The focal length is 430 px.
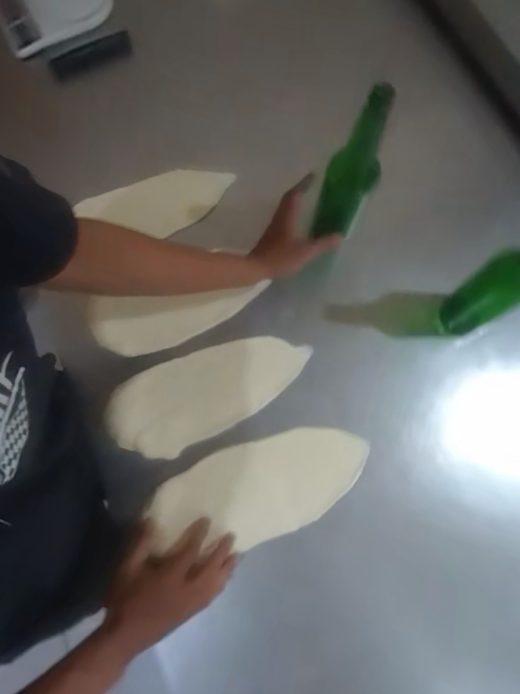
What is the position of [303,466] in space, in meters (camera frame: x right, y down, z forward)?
(0.061, 0.169, 0.607)

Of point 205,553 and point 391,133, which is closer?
point 205,553

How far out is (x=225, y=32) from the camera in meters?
0.914

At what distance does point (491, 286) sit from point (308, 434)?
1.043 feet

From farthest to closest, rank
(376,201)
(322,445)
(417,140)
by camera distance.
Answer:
(376,201)
(417,140)
(322,445)

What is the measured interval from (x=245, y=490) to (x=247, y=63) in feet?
2.786

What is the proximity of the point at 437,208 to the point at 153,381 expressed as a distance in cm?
62.6

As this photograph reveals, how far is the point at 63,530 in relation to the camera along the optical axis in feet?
1.690

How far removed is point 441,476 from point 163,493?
438mm

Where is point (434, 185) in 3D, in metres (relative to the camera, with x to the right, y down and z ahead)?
(0.325, -0.301, 0.800)

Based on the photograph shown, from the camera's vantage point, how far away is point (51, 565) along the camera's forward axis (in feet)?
1.595

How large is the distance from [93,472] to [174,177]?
1.629 feet

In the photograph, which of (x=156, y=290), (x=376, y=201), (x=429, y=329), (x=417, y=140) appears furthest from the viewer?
(x=376, y=201)

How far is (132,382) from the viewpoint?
0.622 m

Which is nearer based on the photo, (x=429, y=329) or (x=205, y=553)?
(x=205, y=553)

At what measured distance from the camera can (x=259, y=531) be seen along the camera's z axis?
23.46 inches

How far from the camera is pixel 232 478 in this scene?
0.609 m

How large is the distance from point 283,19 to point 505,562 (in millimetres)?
1067

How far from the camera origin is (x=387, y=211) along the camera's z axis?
2.857ft

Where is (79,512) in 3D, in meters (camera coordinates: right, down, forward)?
(-0.230, 0.210, 0.538)

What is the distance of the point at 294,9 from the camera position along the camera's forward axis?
85.0 cm

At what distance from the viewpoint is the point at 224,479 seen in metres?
0.609

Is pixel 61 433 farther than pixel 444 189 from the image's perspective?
No
